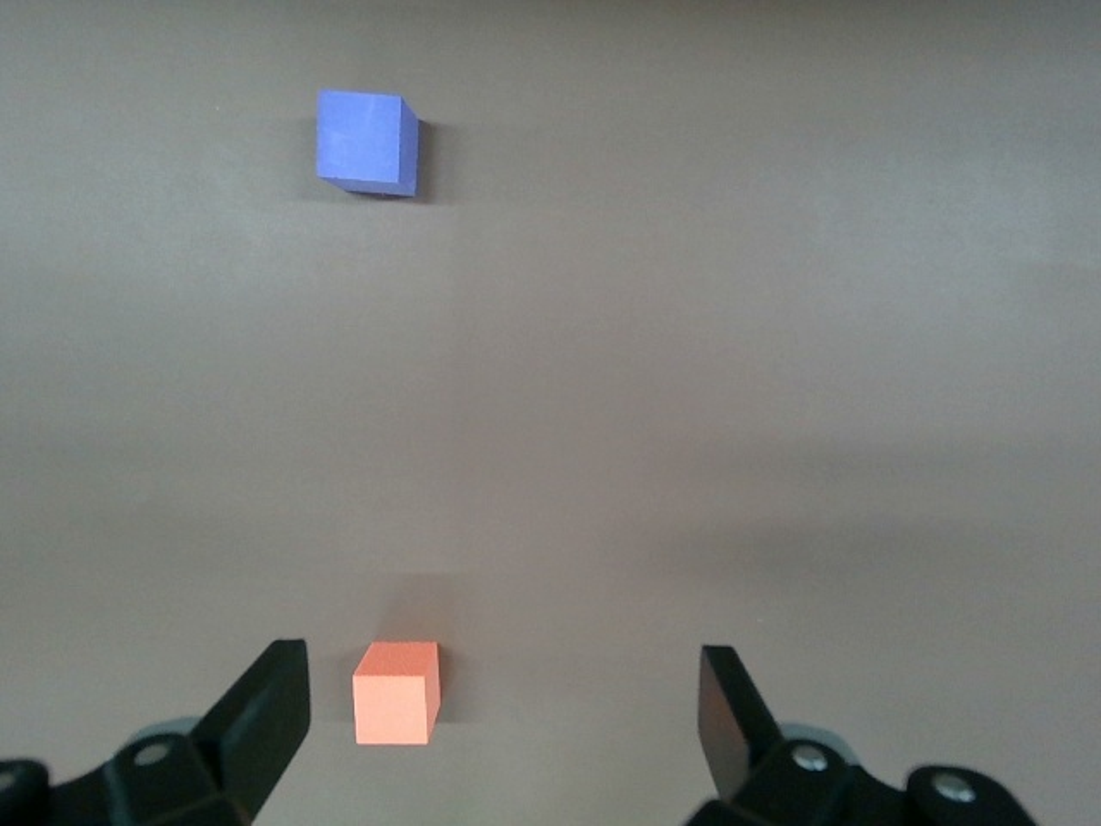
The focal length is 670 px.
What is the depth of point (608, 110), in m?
0.530
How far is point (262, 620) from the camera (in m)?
0.601
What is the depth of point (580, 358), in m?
0.562
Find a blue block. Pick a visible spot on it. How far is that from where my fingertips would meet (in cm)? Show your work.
Where the fingertips would meet: pixel (511, 658), depth ~ 16.4 cm
Blue block: pixel (369, 129), depth ~ 47.6 cm
Ahead = object depth - fingertip depth = 47.6 - 16.4 = 31.2 cm
Right of the fingertips ~ -12.3 cm
Down from the fingertips ~ -26.5 cm
Distance = sqrt(ahead**2 + right**2 + down**2) = sqrt(31.2**2 + (-12.3)**2 + (-26.5)**2) = 42.7 cm
